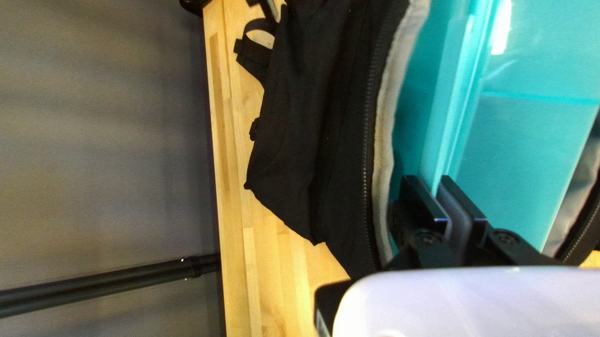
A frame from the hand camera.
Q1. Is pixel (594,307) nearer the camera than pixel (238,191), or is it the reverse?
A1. pixel (594,307)

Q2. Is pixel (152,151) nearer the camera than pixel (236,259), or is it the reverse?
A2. pixel (236,259)

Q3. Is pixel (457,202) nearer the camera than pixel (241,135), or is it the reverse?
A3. pixel (457,202)

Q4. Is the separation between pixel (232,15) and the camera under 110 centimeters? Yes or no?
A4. Yes.

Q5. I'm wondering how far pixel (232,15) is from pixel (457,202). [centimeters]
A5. 62.5

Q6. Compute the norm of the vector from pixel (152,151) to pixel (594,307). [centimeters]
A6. 77.9

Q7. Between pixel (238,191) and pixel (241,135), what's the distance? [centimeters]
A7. 10.3

